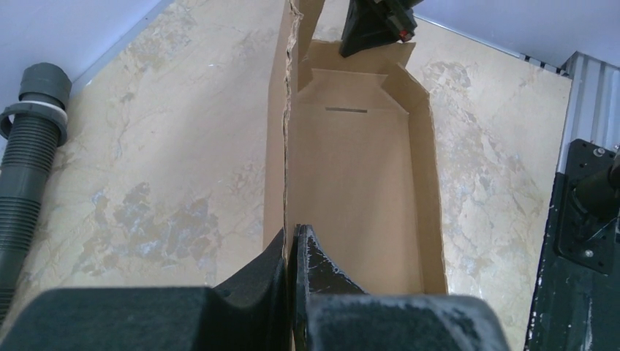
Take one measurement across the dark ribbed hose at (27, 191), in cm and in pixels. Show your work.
Actual span: about 27.8 cm
Edge pixels: (19, 274), (40, 63)
Span in the image = sqrt((40 - 19)^2 + (274 - 63)^2) = 212 px
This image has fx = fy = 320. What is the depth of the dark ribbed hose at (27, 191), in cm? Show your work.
Distance = focal length * actual span / span in the image = 320 * 27.8 / 212 = 42.0 cm
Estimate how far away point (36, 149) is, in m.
0.388
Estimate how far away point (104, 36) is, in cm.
51.1
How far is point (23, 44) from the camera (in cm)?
41.6
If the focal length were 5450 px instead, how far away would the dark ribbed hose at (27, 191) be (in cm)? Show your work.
Distance = focal length * actual span / span in the image = 5450 * 27.8 / 212 = 714.7 cm
